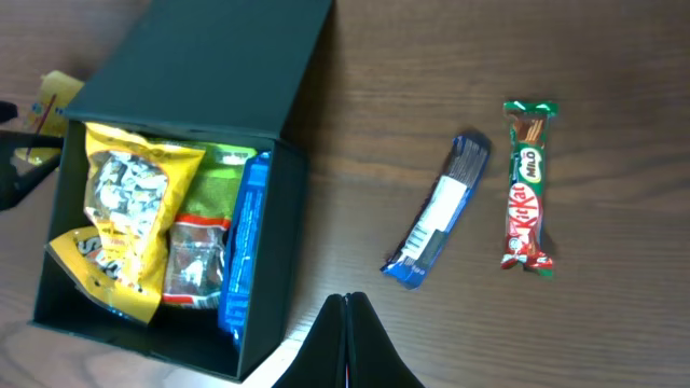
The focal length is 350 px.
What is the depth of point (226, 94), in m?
0.285
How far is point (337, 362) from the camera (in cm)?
6.4
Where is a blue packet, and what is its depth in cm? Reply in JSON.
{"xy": [408, 265], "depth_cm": 28.9}
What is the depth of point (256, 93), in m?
0.282
